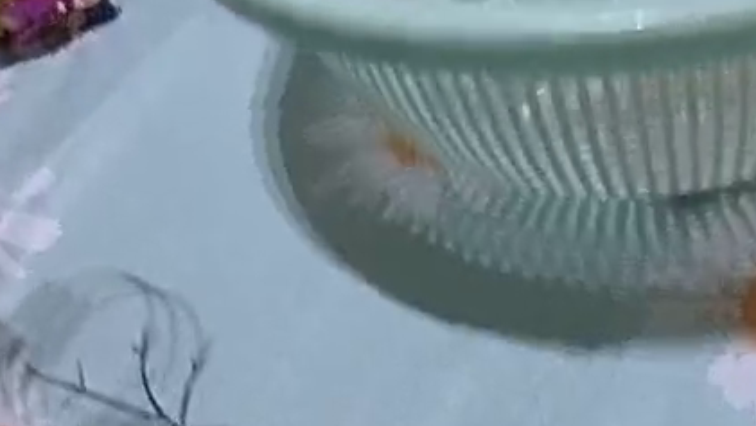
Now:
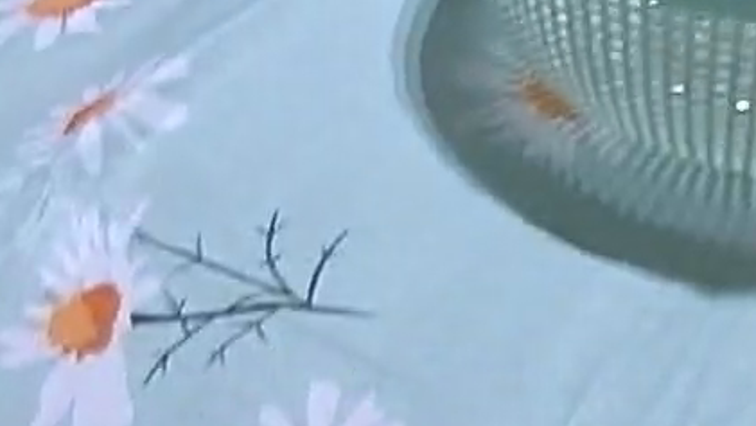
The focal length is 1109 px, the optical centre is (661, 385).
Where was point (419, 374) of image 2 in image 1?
out of view
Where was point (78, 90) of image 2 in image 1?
out of view
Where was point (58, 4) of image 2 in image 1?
out of view
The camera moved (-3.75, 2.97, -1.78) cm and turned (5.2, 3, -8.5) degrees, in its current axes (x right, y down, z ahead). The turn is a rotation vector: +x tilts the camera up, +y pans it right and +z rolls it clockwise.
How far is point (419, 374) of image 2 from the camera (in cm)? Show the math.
Same point in image 1: out of view, so can't triangulate
Depth ≈ 21.5 cm
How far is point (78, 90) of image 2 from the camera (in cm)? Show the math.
Same point in image 1: out of view, so can't triangulate
Depth ≈ 28.2 cm
